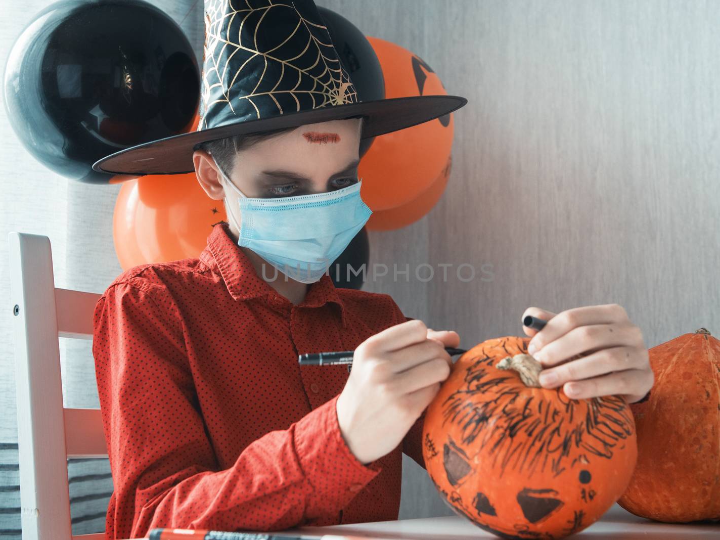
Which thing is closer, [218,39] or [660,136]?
[218,39]

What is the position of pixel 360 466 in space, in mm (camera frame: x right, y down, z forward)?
(0, 195, 684)

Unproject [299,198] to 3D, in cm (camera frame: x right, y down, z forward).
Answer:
(-10, -11, 109)

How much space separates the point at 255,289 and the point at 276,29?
1.36ft

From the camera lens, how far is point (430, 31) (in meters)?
2.17

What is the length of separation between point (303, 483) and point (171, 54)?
989 millimetres

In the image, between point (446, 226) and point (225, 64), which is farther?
point (446, 226)

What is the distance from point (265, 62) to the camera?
1085 mm

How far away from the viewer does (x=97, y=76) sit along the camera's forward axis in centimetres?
130

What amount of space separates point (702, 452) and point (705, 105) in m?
0.90

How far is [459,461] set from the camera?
610 mm

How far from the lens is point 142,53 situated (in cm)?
133

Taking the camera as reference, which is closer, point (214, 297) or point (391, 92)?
point (214, 297)

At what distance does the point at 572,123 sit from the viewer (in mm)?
1690

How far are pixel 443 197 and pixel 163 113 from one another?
990 mm

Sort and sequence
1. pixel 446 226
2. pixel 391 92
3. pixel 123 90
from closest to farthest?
pixel 123 90 → pixel 391 92 → pixel 446 226

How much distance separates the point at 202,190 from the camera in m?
1.43

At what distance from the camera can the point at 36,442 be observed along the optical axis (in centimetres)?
91

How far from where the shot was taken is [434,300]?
85.8 inches

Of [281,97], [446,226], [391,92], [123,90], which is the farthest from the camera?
[446,226]

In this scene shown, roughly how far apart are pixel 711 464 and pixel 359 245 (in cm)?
99

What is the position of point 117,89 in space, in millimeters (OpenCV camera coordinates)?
(-455, -339, 1308)

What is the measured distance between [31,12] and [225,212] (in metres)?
0.68
